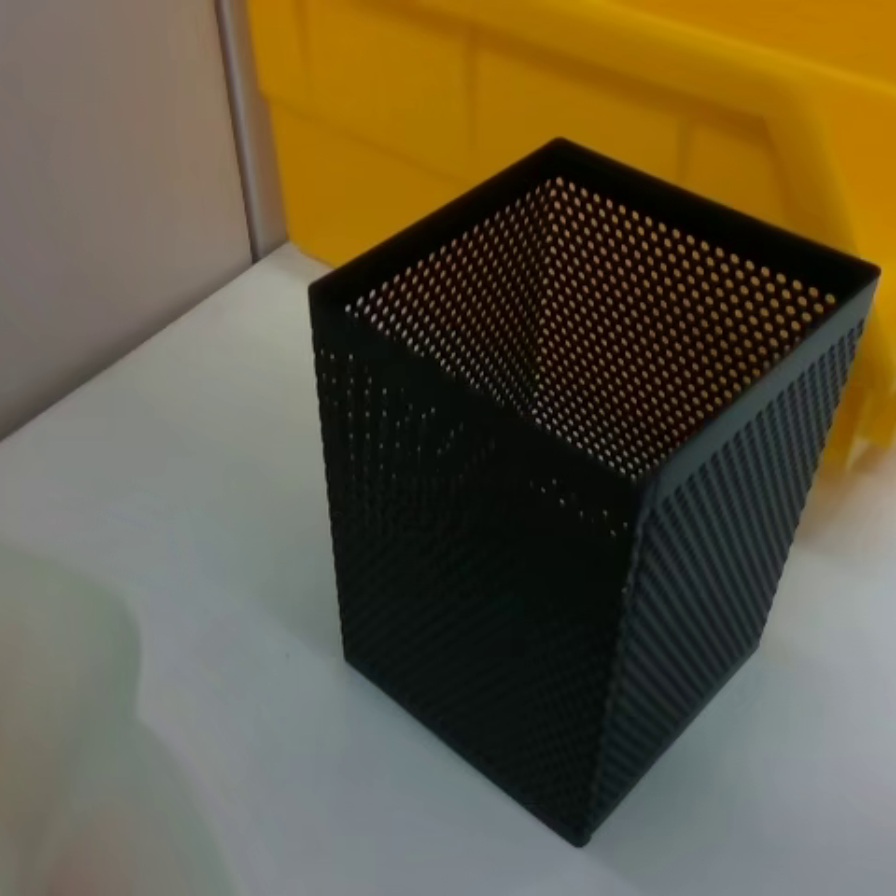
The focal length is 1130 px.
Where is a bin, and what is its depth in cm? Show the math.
Location: (581, 374)
Edges: (429, 725), (650, 179)
Apparent size = √((650 − 429)² + (725 − 179)²) = 589 px
True size ≈ 12.5 cm
Distance from the camera = focal length × true size / apparent size = 1130 × 12.5 / 589 = 24.0 cm
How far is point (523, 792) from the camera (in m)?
0.240
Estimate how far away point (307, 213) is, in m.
0.378
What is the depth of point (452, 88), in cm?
29.4
